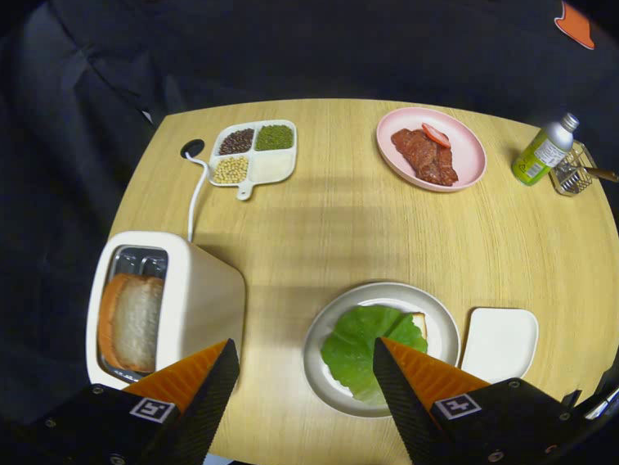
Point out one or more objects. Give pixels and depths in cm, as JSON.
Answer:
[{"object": "table", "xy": [347, 227], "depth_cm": 39.4}, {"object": "bread slice", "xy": [135, 323], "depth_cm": 19.2}, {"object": "grey plate", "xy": [450, 325], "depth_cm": 29.4}, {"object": "empty white tray", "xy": [499, 343], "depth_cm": 28.4}, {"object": "toaster", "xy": [184, 300], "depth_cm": 20.3}]

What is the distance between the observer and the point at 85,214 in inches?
25.94

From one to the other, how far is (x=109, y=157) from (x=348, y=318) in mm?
891

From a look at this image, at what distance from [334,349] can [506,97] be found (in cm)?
72.6

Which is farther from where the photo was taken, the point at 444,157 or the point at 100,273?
the point at 444,157

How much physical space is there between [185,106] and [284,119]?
49.9 centimetres

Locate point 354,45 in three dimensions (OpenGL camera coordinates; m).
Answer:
(0.100, 0.471, -0.445)

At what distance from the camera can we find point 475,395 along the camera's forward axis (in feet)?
0.211

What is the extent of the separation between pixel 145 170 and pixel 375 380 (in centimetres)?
61.7

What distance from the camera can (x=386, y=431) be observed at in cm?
25.2

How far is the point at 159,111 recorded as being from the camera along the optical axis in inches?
28.50

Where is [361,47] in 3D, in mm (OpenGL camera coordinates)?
(114, 466, -445)

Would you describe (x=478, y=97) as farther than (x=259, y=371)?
Yes

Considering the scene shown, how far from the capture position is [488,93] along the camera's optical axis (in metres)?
0.455

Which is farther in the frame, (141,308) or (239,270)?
(239,270)

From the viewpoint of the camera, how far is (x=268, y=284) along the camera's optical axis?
367mm

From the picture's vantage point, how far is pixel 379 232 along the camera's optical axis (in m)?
0.385

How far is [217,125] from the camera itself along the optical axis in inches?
20.95
